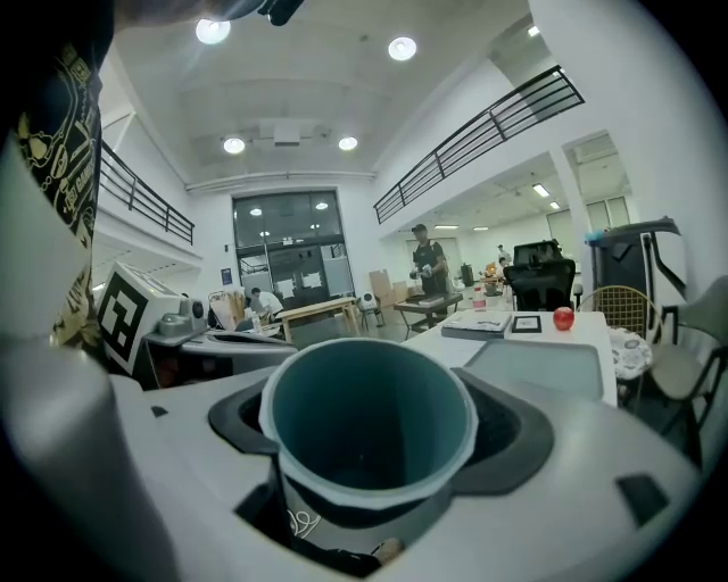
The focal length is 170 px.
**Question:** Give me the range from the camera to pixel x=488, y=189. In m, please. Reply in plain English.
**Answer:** About 2.83 meters.

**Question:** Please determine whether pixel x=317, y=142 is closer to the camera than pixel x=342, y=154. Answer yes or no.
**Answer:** yes

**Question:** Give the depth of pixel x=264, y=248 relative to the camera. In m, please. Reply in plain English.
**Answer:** I'd estimate 4.76 meters.

